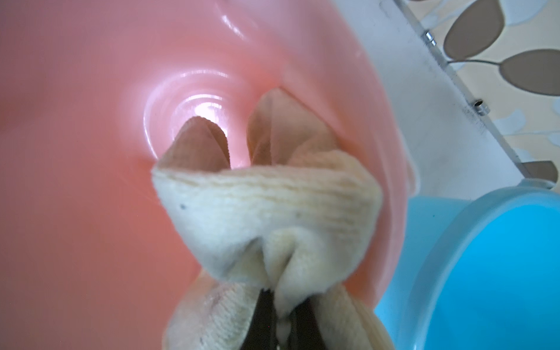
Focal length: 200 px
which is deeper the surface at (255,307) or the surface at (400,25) surface at (400,25)
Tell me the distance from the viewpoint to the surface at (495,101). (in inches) 14
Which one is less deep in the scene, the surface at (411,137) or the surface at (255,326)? surface at (255,326)
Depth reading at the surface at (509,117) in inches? 15
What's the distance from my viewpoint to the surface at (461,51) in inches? 13
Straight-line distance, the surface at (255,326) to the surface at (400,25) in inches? 17
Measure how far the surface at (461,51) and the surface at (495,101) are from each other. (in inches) 5
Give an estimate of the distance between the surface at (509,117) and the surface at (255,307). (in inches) 22
